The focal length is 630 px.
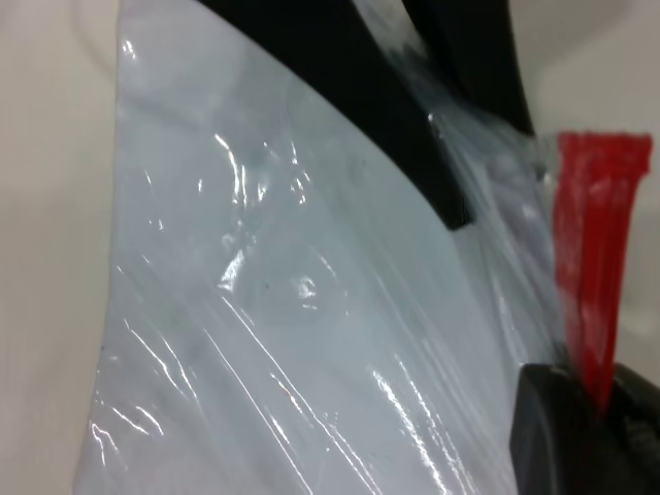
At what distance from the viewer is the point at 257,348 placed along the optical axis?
245mm

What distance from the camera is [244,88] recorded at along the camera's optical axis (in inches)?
9.82

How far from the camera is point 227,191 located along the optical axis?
252mm

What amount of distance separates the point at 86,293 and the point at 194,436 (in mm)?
76

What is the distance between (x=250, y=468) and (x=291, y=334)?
5.4 centimetres

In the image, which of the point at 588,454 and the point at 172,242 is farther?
the point at 172,242

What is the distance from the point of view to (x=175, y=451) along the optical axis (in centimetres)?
25.5

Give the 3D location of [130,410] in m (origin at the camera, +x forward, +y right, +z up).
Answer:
(0.261, -0.080, -0.065)

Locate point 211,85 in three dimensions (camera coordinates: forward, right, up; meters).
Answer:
(0.253, -0.045, 0.068)

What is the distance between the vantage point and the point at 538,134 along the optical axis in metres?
0.213

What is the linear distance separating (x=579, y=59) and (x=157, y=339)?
7.46 inches

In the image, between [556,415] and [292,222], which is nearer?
[556,415]

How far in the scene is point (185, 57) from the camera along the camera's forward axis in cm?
25.6

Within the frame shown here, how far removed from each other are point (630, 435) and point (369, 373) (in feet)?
0.438

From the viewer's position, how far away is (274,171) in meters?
0.246

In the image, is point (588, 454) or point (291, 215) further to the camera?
point (291, 215)

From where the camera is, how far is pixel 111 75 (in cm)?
26.5
